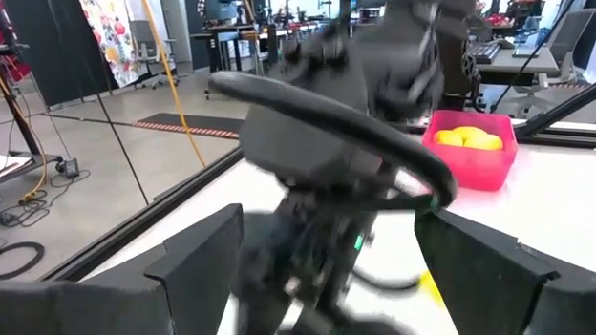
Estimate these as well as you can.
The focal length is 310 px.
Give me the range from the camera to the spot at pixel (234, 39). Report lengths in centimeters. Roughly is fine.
378
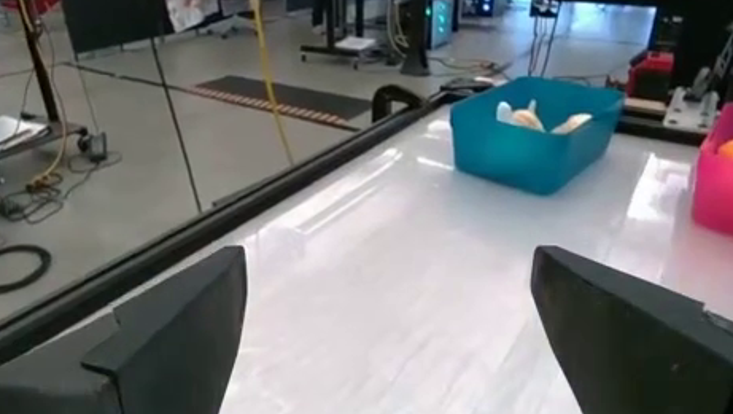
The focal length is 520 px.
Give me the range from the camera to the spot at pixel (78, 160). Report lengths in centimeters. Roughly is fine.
248
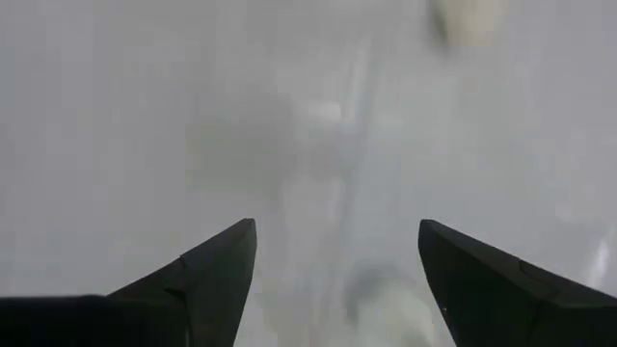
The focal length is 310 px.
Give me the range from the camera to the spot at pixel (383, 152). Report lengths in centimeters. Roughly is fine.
21
